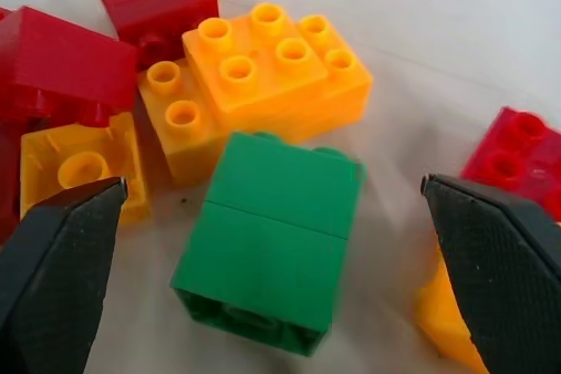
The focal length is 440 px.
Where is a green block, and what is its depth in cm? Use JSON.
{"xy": [270, 242], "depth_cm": 9.7}
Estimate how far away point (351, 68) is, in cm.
13.0
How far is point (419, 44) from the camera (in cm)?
16.7
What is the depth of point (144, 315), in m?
0.110
